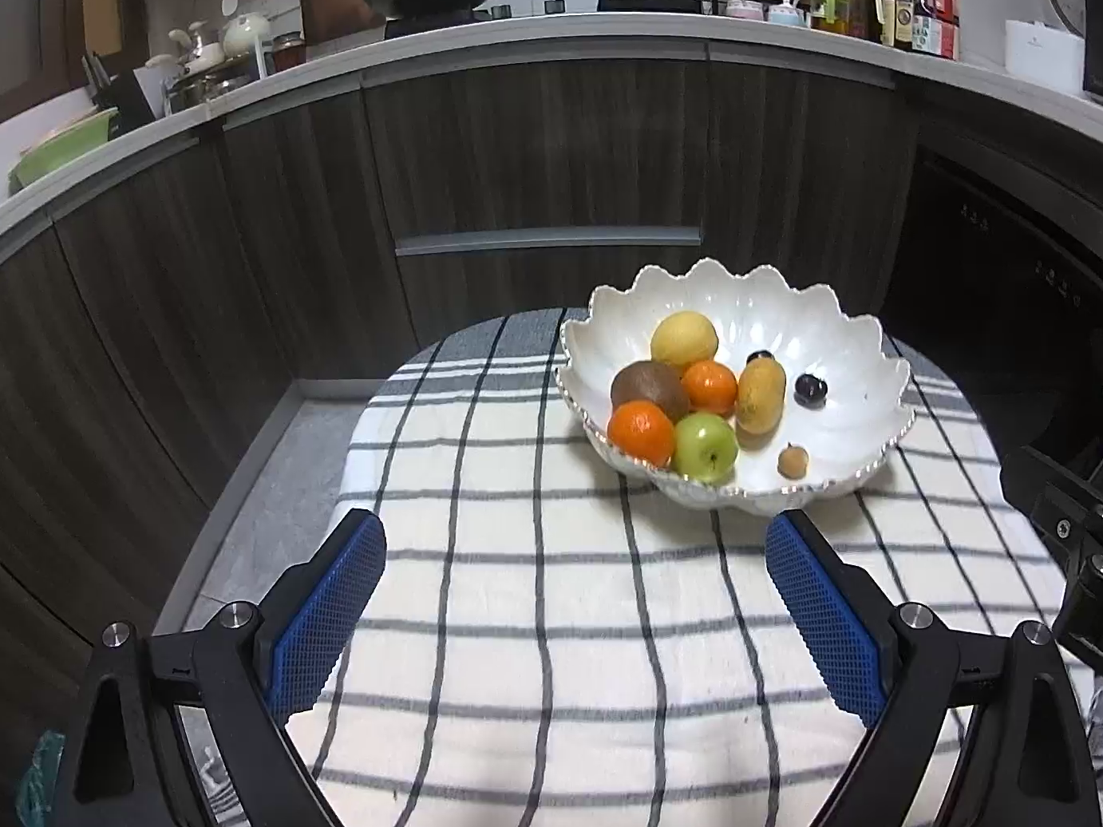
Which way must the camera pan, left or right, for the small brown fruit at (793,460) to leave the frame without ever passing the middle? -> Left.
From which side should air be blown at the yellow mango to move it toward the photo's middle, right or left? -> Right.
